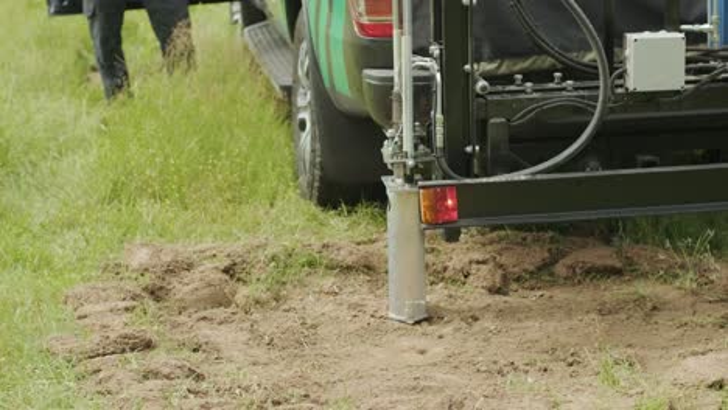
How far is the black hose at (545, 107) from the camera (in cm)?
723.9
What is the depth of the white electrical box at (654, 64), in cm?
702.5
